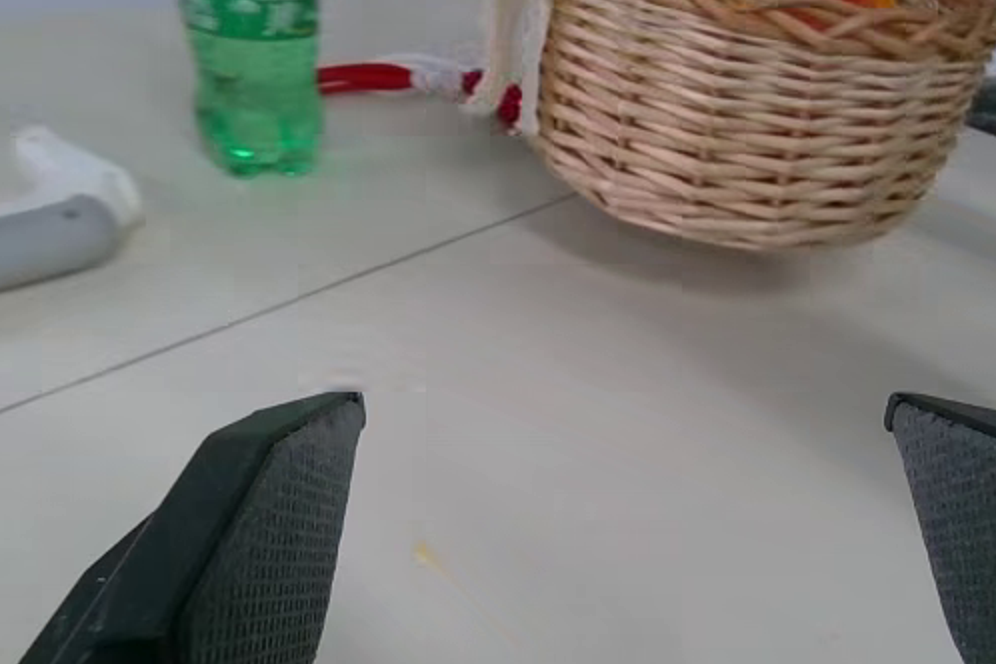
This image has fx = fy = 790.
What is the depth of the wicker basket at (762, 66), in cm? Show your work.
Actual size ~ 16.7 cm
Edge pixels: (549, 40), (974, 92)
Size in pixels = sqrt((974 - 549)**2 + (92 - 40)**2) = 428 px
Distance = focal length * actual size / size in pixels = 790 * 16.7 / 428 = 30.8 cm
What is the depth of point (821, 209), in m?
0.308
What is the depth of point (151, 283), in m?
0.303
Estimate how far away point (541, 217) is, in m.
0.389
